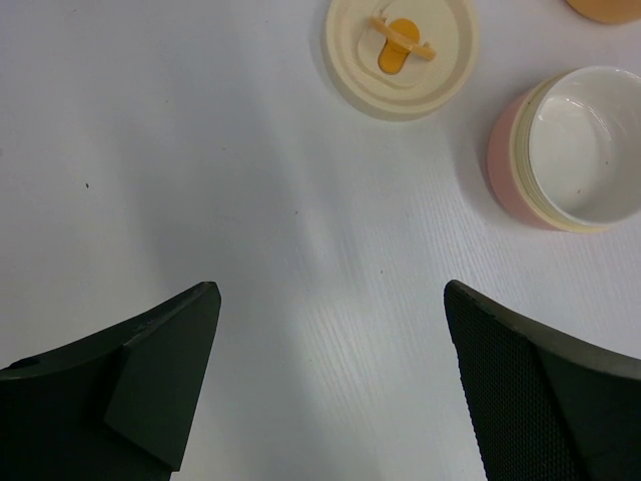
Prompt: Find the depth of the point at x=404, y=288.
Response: 30.2 cm

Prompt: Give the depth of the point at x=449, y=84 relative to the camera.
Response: 29.0 cm

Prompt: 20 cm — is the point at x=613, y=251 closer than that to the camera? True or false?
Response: false

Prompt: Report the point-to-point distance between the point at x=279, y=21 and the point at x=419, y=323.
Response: 25.1 cm

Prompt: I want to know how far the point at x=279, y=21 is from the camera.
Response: 28.9 cm

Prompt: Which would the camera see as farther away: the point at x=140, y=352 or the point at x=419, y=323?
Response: the point at x=419, y=323

